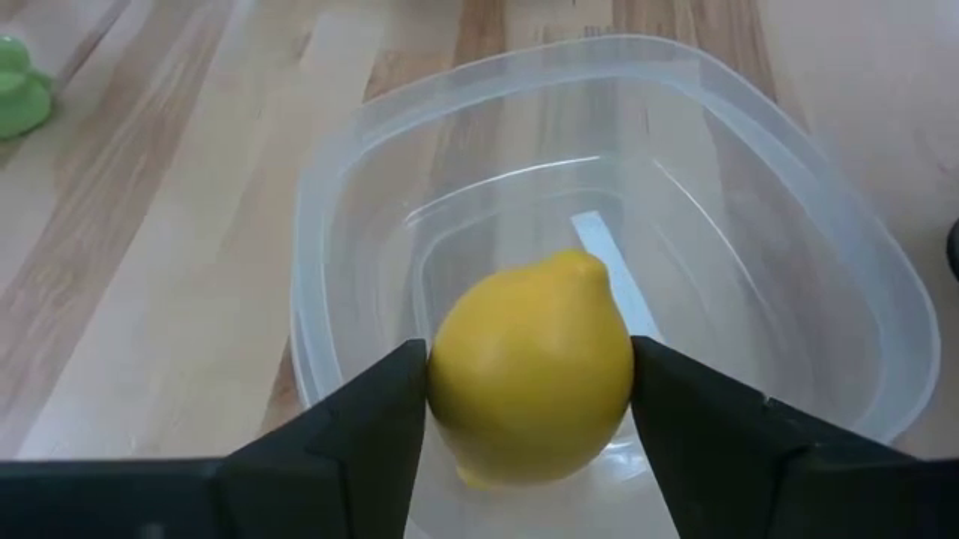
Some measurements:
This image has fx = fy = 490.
7 centimeters of clearance, enough for the little round yellow toy lemon at <531, 357>? True or false?
true

How much distance separates the camera from the little round yellow toy lemon at <531, 357>? (in cm)
9

